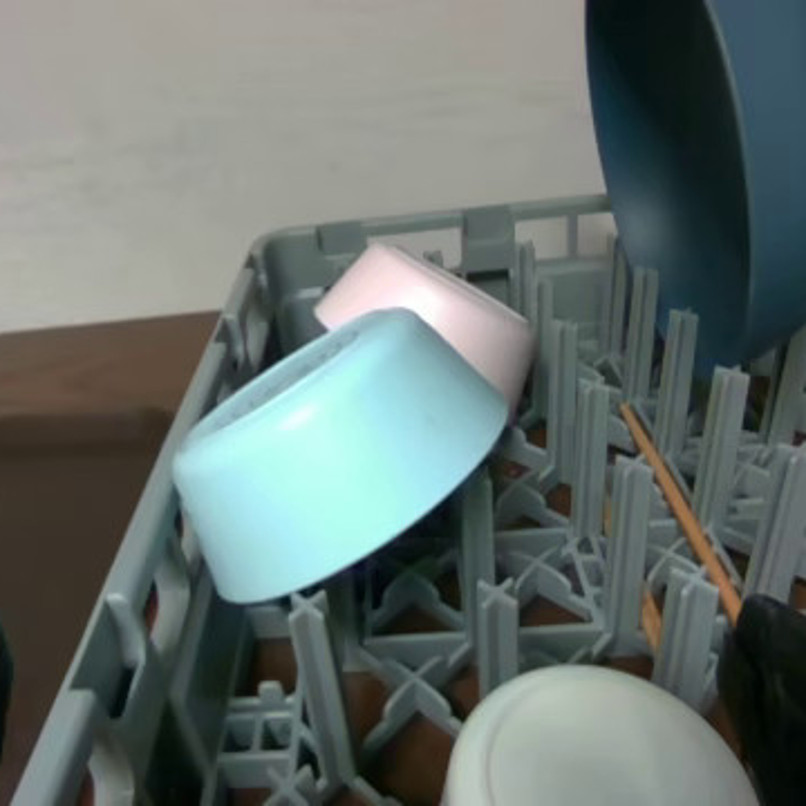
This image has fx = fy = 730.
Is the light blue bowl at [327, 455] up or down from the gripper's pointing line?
Down.
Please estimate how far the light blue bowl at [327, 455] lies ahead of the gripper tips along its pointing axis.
10.8 centimeters.
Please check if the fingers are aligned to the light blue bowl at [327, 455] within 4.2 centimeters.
Yes.
